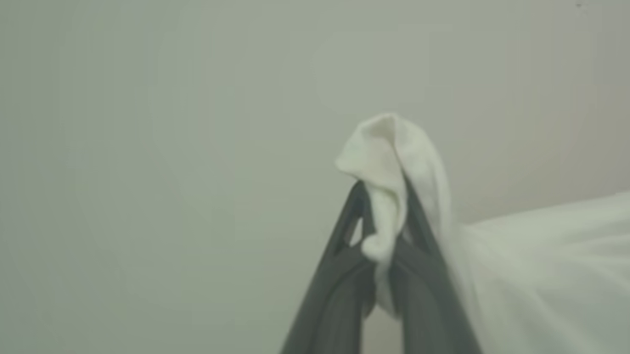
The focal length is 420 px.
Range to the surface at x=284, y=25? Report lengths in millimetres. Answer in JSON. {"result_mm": 415}
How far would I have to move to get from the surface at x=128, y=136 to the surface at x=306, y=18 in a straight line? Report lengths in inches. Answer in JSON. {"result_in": 8.0}
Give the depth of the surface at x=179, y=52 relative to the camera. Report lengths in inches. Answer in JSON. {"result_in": 16.5}
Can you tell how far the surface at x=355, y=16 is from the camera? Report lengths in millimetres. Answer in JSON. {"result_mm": 412}
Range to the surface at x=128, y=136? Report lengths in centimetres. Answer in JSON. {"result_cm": 42.9}
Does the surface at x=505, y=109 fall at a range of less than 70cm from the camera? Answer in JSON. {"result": true}
